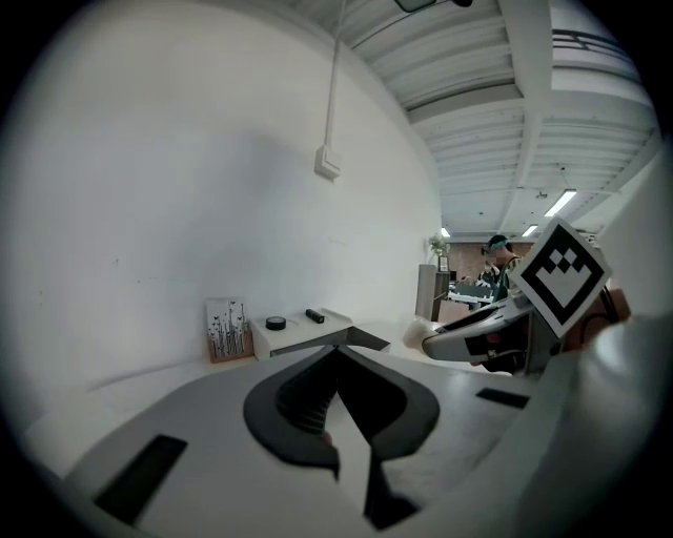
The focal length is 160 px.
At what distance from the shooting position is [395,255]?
0.885 meters

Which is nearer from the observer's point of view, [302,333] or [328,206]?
[302,333]

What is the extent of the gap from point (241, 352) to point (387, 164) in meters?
1.076

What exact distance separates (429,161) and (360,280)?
194.8 cm

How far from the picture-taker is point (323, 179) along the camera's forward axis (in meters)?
0.499

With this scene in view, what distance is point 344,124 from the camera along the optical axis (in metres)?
0.547

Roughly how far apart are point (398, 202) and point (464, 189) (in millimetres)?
2930

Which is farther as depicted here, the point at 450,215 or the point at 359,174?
the point at 450,215

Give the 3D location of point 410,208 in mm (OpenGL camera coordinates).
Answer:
(538, 440, -1037)

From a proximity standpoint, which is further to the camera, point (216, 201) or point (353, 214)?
point (353, 214)

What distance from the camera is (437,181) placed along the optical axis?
182.4cm

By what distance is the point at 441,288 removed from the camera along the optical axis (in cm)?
140.4

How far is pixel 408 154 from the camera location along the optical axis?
105.4 centimetres

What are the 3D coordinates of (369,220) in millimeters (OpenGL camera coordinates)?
(154, 224, -690)

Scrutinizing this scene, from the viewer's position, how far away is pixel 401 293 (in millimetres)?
969

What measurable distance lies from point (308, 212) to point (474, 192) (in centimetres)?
380.6

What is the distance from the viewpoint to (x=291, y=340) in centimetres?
30.8
